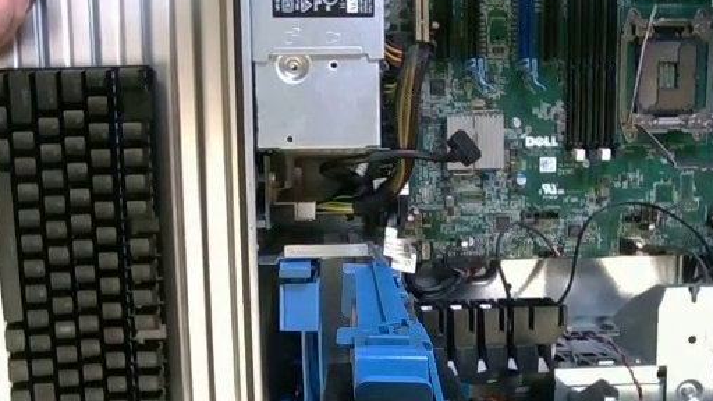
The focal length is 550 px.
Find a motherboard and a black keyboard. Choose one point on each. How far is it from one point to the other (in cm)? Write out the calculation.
Motherboard: at (603, 17), depth ~ 42.2 cm
Black keyboard: at (71, 145), depth ~ 40.4 cm
Offset in the image plane ~ 41.6 cm
Depth offset = 42.2 - 40.4 = 1.8 cm
Total distance = sqrt(offset in the image plane**2 + depth offset**2) = sqrt(41.6**2 + 1.8**2) = 41.6 cm
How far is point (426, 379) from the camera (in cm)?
12.1
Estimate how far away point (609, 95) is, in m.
0.428
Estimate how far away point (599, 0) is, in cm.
42.0
